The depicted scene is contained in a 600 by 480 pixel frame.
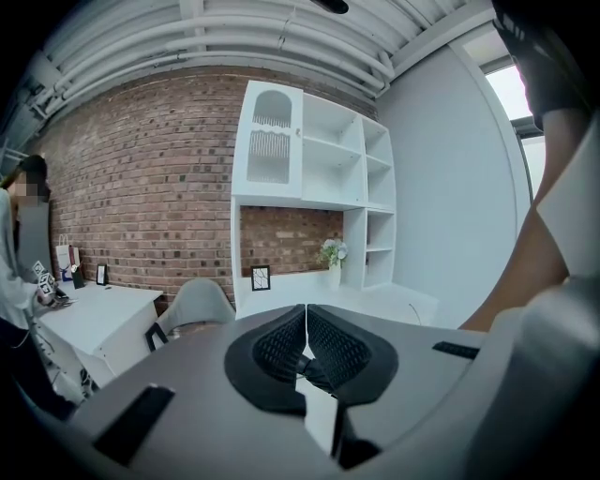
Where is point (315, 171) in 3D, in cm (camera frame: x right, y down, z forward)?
(9.0, -43.9, 88.1)

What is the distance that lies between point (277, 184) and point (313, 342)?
57.2 cm

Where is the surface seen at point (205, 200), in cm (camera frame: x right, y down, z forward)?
(-56.4, -22.1, 72.8)

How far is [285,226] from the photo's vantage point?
0.905m

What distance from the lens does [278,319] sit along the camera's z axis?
85 millimetres

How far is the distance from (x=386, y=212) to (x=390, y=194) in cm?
16.3

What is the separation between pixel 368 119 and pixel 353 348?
1.189 meters

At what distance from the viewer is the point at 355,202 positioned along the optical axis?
737 mm

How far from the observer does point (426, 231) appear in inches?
34.57

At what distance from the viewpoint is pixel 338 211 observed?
104.1 cm

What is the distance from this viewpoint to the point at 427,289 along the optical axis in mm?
843

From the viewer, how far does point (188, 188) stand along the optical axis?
0.685 metres

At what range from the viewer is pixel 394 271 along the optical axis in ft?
3.365

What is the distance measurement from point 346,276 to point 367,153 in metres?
0.996

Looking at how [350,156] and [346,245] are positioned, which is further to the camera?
[346,245]

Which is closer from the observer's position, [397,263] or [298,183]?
[298,183]

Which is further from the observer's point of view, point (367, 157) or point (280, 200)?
point (367, 157)
